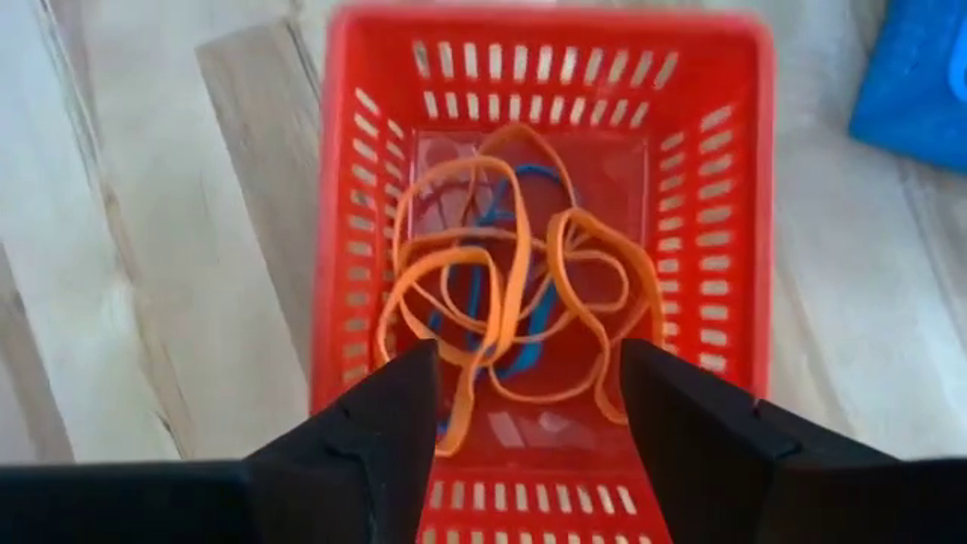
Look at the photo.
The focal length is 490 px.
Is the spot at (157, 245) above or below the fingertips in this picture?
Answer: above
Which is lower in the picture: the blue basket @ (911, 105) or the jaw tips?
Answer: the jaw tips
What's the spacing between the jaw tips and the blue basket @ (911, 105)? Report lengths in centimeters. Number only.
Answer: 14.5
